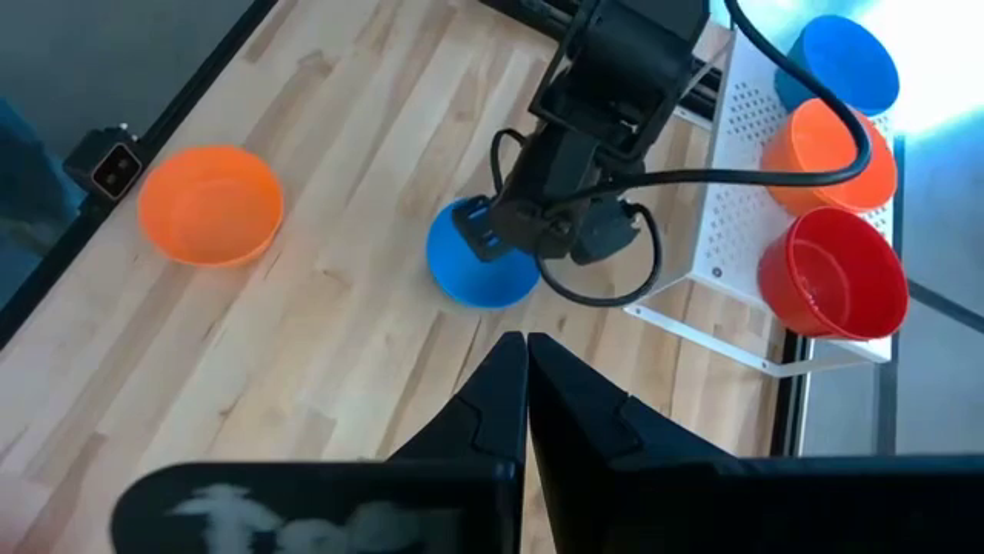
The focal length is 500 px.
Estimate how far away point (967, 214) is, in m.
2.110
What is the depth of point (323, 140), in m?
0.541
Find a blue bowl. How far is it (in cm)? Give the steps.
Pixel: (489, 285)
Edge pixels: (429, 231), (521, 299)
Size in the image = sqrt((521 - 429)^2 + (299 - 231)^2) = 114 px
Actual size: about 11.3 cm
Depth = focal length * actual size / size in the image = 500 * 11.3 / 114 = 49.6 cm
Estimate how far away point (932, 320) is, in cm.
185.7
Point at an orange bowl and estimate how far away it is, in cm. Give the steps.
Pixel: (209, 202)
Edge pixels: (210, 146), (210, 265)
Size in the image = 265 - 146 = 119 px
Actual size: about 11.0 cm
Depth = focal length * actual size / size in the image = 500 * 11.0 / 119 = 46.2 cm
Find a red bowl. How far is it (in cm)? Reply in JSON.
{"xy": [832, 276], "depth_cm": 47.1}
